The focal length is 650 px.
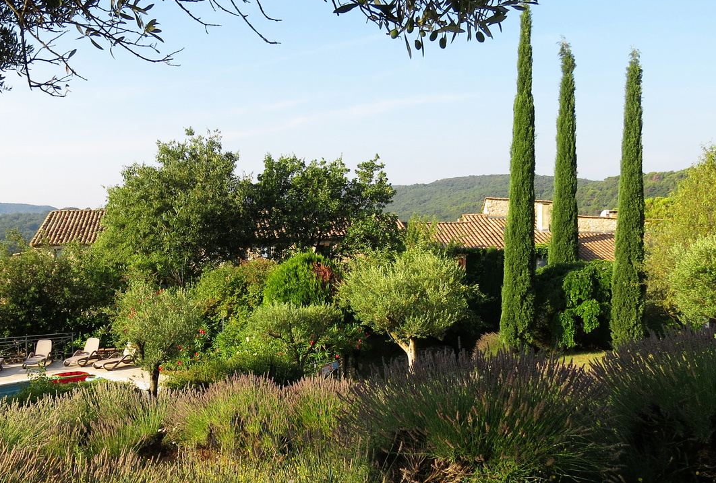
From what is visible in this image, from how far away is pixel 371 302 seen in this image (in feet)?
42.2

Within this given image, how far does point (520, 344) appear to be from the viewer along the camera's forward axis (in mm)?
19368

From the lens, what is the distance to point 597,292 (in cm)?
2004

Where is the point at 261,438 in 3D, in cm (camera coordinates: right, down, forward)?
(-91, 184, 590)

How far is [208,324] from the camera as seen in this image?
1436 cm

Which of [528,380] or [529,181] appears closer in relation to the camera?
[528,380]

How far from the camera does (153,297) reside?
1093cm

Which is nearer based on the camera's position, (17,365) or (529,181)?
(17,365)

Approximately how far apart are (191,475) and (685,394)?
3.79 meters

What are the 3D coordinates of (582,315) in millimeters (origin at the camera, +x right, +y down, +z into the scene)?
(6529, 2215, 19808)

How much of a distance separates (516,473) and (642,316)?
634 inches

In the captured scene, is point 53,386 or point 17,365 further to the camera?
point 17,365

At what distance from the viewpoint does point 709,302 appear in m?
15.8

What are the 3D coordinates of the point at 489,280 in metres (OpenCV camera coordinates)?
(4.26, 1.32, 21.91)

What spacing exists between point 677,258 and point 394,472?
14610mm

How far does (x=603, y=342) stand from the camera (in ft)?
67.6

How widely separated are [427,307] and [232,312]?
450 centimetres

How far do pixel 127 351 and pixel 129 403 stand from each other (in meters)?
9.48

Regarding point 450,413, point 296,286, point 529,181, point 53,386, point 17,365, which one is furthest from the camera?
point 529,181

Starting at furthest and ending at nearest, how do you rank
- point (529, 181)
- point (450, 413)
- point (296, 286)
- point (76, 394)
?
point (529, 181), point (296, 286), point (76, 394), point (450, 413)

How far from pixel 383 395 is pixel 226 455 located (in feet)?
5.32

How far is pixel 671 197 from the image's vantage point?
2733cm

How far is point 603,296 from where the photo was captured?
1999cm
